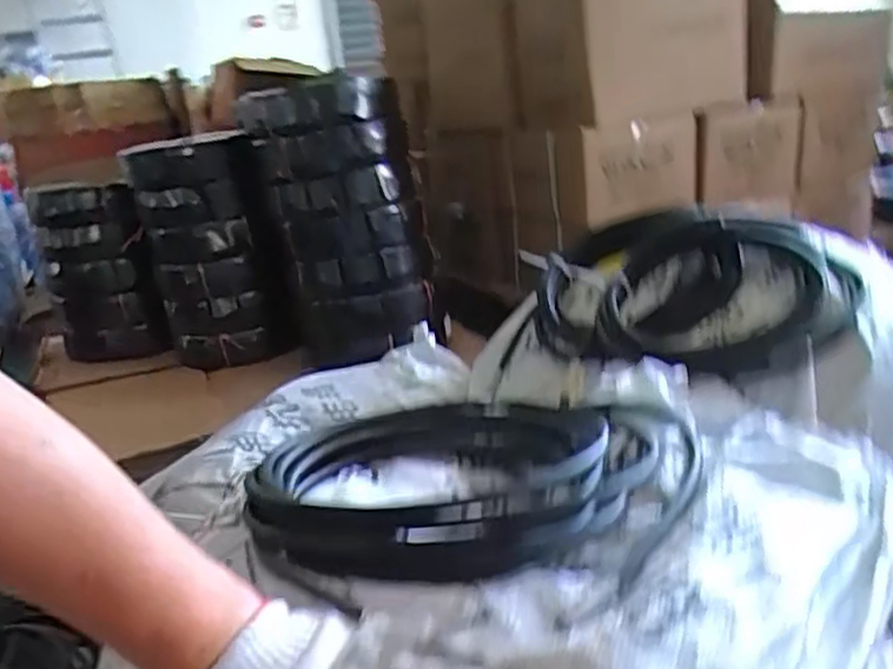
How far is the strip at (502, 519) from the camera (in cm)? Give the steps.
Opposite edges: (245, 517), (698, 488)
Real size: about 35.7 cm
Size in the image = sqrt((698 - 245)^2 + (517 - 488)^2) = 454 px
Focal length: about 760 px
Depth = focal length * real size / size in the image = 760 * 35.7 / 454 = 59.8 cm
